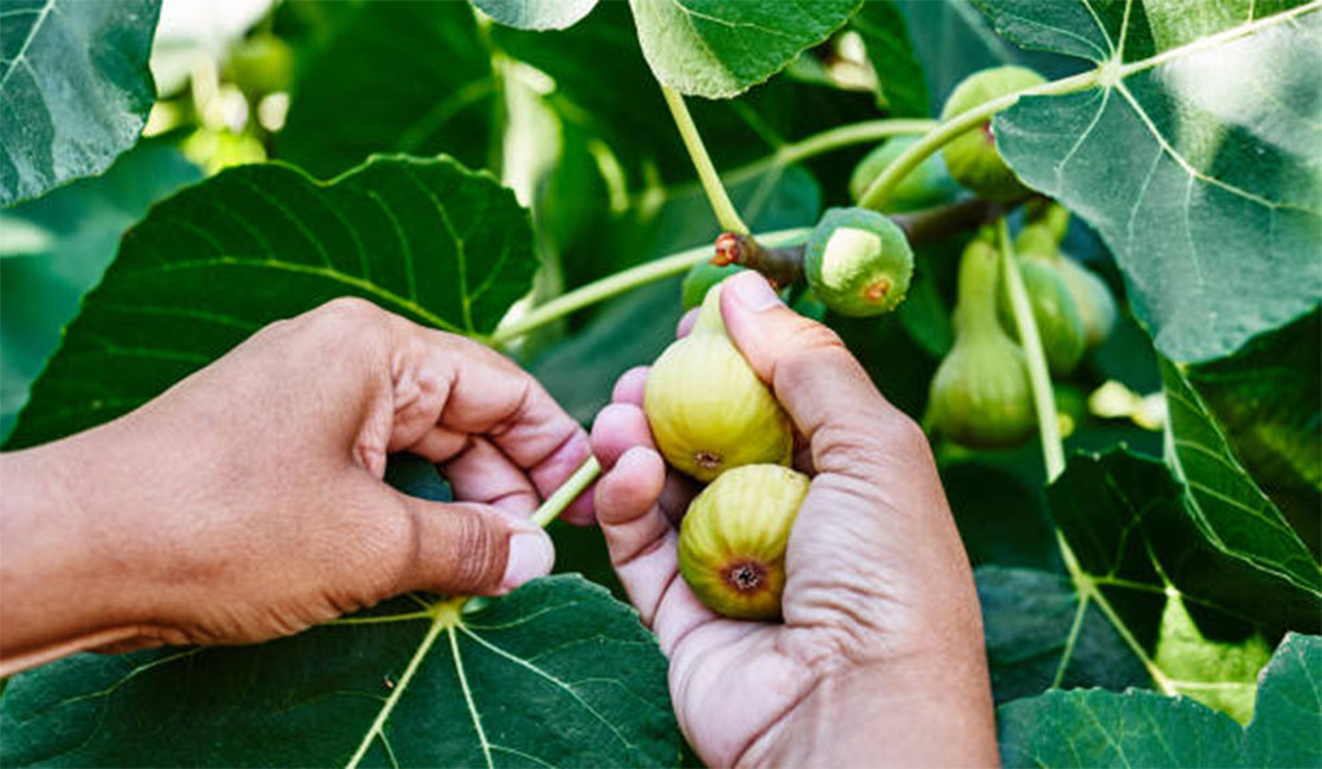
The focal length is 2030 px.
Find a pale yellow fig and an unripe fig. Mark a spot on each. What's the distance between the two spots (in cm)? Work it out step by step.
Pale yellow fig: at (713, 403), depth ≈ 59.5 cm
Unripe fig: at (980, 367), depth ≈ 71.3 cm
Offset across the image ≈ 9.8 cm
Depth offset = 71.3 - 59.5 = 11.8 cm
Straight-line distance = √(offset across the image² + depth offset²) = √(9.8² + 11.8²) = 15.3 cm
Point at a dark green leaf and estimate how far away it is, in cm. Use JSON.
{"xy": [282, 274], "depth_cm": 68.3}
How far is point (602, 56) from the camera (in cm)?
79.6
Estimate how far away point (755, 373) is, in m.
0.606
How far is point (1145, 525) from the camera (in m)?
0.636
